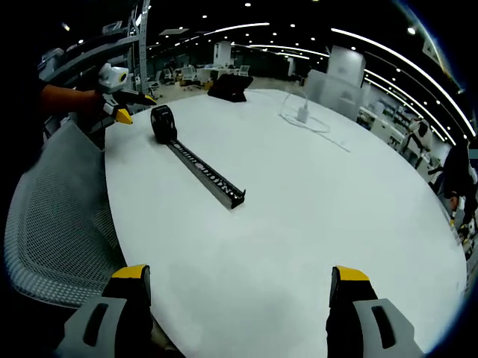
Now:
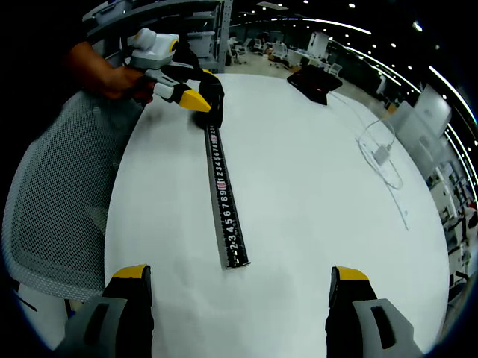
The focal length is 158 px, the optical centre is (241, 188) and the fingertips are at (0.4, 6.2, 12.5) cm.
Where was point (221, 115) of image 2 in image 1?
[175, 130]
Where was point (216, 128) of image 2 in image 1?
[175, 140]
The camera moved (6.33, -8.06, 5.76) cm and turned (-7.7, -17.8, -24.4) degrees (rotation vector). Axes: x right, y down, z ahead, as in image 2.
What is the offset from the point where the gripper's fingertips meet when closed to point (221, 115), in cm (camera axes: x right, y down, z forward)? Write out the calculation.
Match in image 1: (175, 130)
Lens distortion: too large to triangulate
Depth: about 28.2 cm
Right of the camera: about -3.8 cm
Down from the camera: about -14.0 cm
From the fingertips = (right, down, depth) - fingertips = (-3.8, -14.0, 28.2) - (0.4, 6.2, 12.5) = (-4.2, -20.2, 15.7) cm
Between the fingers? no
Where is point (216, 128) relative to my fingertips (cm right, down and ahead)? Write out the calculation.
Match in image 1: (175, 140)
Lens distortion: too large to triangulate
Depth: about 27.8 cm
Right of the camera: about -4.5 cm
Down from the camera: about -11.1 cm
From the fingertips = (right, down, depth) - fingertips = (-4.5, -11.1, 27.8) - (0.4, 6.2, 12.5) = (-4.9, -17.3, 15.3) cm
Between the fingers? no
